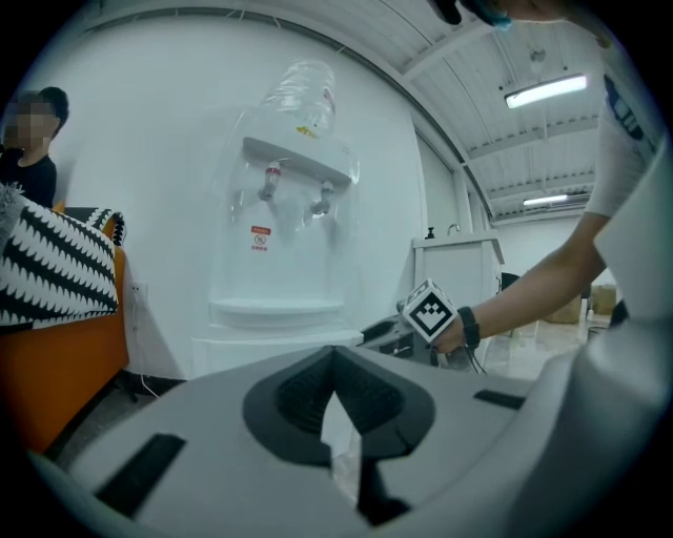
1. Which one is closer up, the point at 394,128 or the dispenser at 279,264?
the dispenser at 279,264
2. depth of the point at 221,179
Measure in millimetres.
Close to 205 millimetres.
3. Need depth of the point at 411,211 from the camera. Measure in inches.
That's 39.5 inches.
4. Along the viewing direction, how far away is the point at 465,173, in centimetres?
Maybe 225.0 centimetres.
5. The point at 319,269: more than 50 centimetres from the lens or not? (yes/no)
no
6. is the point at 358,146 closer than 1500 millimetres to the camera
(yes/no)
yes
